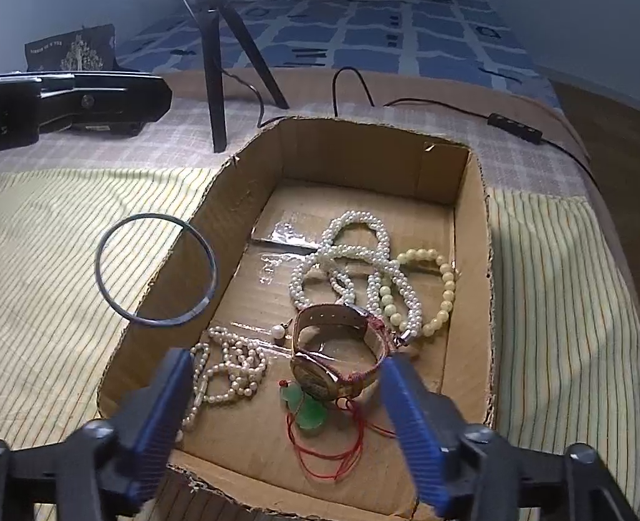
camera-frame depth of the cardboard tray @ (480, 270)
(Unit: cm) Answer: 21.1 centimeters
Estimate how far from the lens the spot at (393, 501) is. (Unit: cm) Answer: 17.3 centimeters
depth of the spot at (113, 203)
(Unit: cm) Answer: 33.8 centimeters
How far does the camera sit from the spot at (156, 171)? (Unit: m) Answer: 0.352 meters
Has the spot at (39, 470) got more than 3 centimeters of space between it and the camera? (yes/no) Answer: yes
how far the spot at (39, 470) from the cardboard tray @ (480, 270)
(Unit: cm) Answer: 22.0 centimeters
